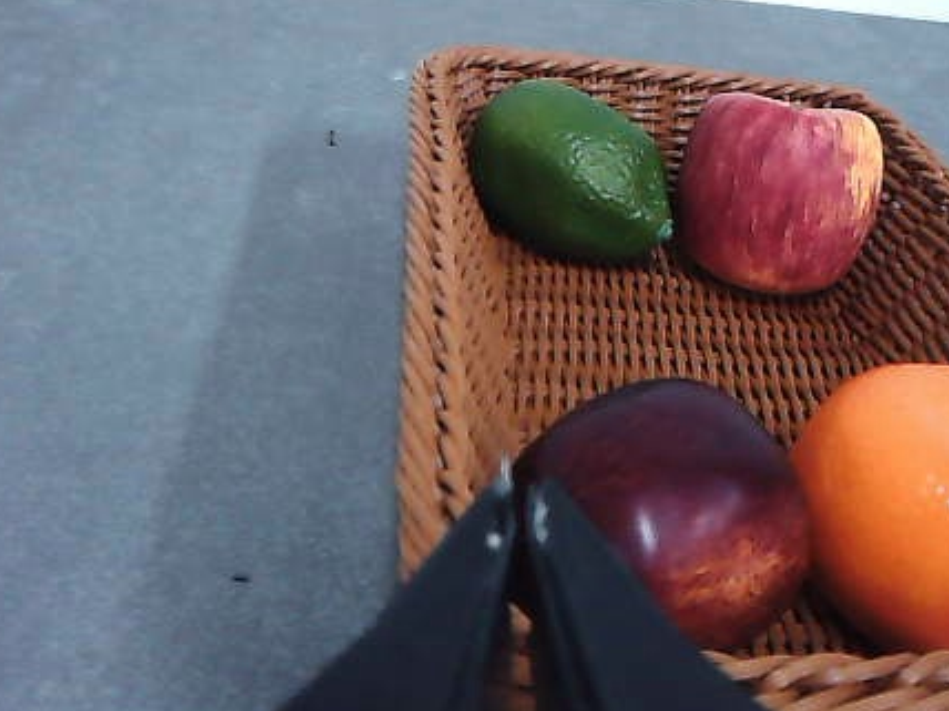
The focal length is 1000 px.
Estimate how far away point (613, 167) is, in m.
0.351
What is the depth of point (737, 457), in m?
0.213
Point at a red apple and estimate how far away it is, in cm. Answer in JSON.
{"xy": [779, 178], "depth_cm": 33.7}
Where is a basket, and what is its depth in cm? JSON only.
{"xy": [517, 333], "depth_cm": 33.6}
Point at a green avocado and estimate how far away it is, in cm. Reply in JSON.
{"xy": [568, 173], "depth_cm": 35.0}
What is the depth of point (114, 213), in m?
0.381
